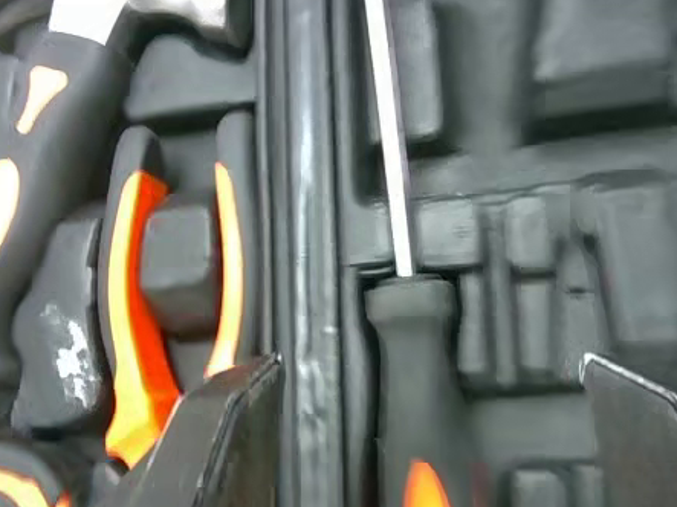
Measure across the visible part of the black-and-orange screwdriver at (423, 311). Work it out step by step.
Actual size ≈ 1.9 cm
Edge pixels: (369, 315), (454, 309)
Size in the image = √((454 - 369)² + (315 - 309)²) = 85 px
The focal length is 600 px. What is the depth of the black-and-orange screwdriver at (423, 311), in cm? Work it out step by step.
Depth = focal length × actual size / size in the image = 600 × 1.9 / 85 = 13.4 cm
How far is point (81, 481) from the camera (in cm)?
14.2
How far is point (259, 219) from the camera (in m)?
0.14
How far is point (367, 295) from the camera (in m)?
0.14
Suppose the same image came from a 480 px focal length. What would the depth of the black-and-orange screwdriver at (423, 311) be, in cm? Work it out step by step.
Depth = focal length × actual size / size in the image = 480 × 1.9 / 85 = 10.7 cm
